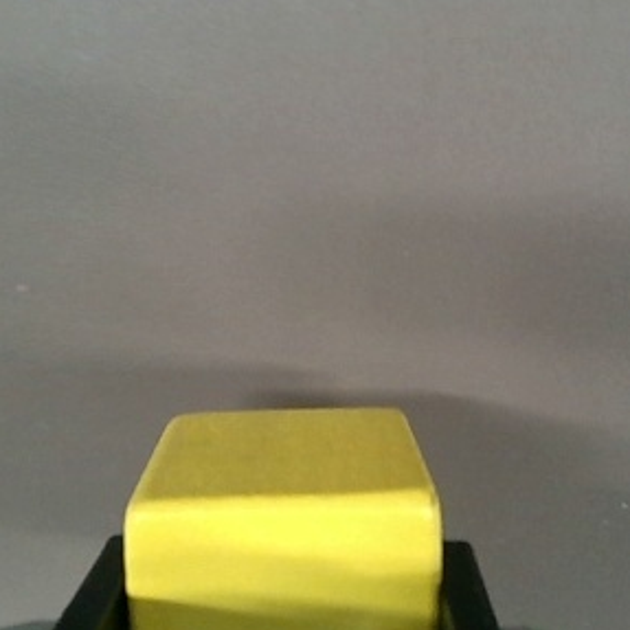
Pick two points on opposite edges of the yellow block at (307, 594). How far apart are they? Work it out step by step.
Actual size ≈ 4.9 cm
Edges: (130, 603), (439, 589)
Size in pixels = sqrt((439 - 130)^2 + (603 - 589)^2) = 309 px
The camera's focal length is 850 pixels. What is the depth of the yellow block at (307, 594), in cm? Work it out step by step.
Depth = focal length * actual size / size in pixels = 850 * 4.9 / 309 = 13.5 cm
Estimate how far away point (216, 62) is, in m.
0.192
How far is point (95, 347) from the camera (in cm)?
21.2
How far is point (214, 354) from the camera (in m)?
0.210
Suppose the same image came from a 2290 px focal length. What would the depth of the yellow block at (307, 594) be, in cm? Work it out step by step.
Depth = focal length * actual size / size in pixels = 2290 * 4.9 / 309 = 36.3 cm
